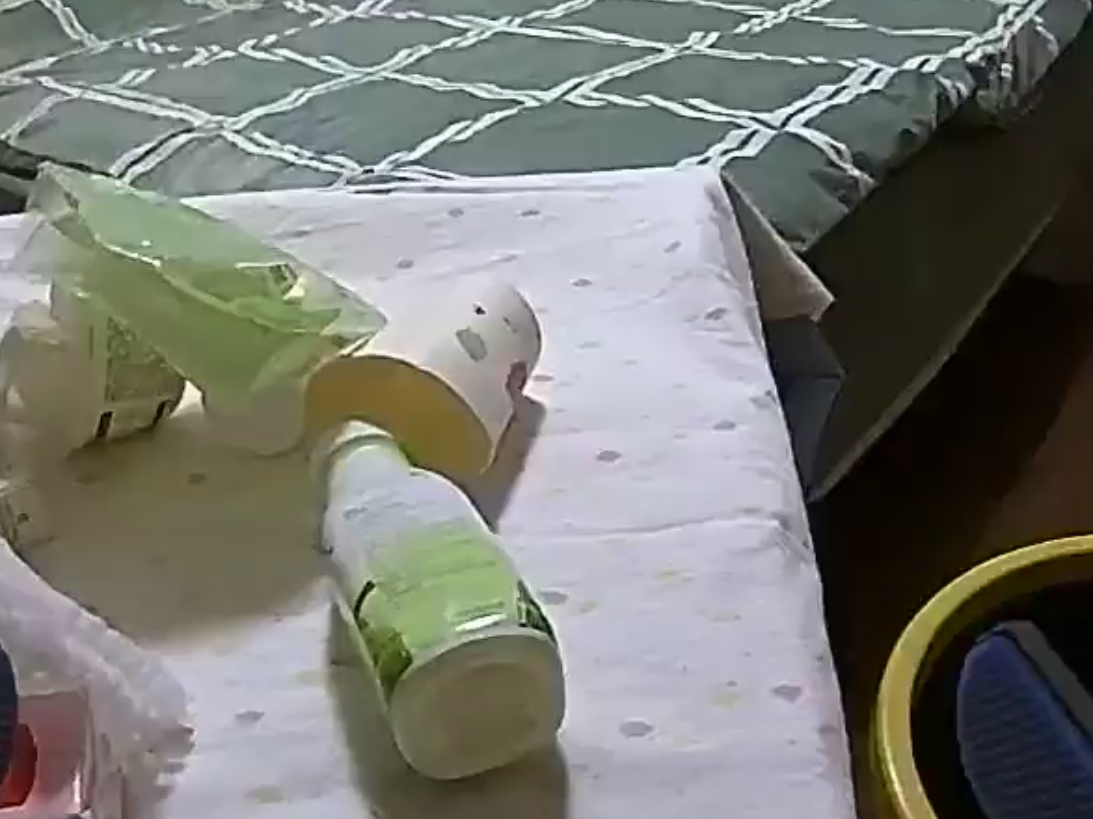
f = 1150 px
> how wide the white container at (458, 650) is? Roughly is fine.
0.05 m.
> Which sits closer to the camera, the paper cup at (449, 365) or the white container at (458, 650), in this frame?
The white container.
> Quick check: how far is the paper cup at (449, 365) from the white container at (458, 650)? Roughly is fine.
0.15 m.
